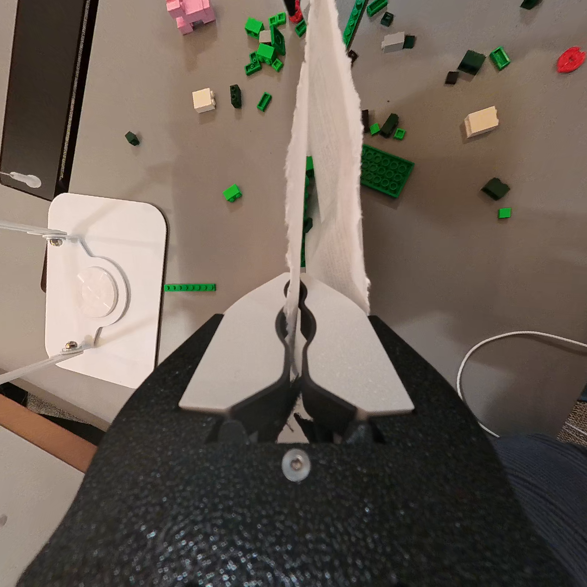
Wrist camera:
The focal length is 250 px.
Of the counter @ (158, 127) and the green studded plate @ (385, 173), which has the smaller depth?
the green studded plate
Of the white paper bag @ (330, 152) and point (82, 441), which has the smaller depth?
the white paper bag @ (330, 152)
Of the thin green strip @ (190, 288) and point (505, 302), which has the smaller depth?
point (505, 302)
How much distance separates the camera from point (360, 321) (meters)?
0.093 meters
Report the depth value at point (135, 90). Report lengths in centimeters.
27.4 centimeters
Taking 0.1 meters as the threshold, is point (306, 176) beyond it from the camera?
yes
